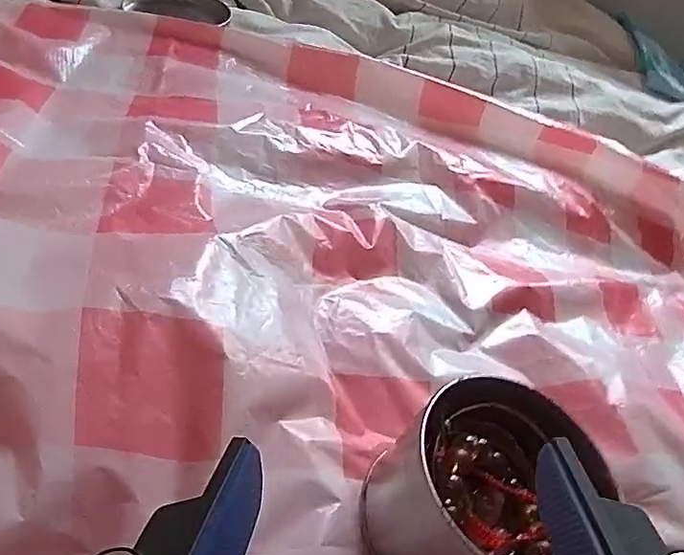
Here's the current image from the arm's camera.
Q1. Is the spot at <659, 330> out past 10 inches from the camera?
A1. yes

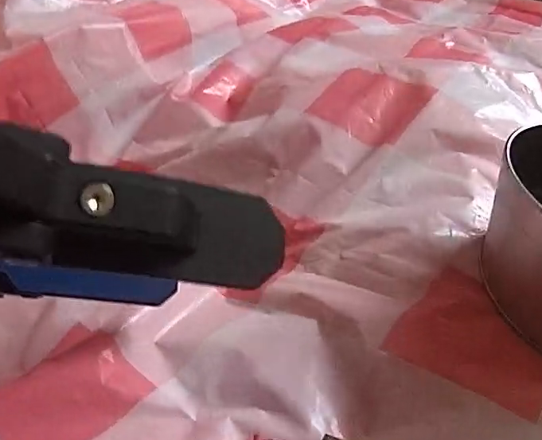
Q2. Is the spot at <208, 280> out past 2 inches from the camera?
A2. yes

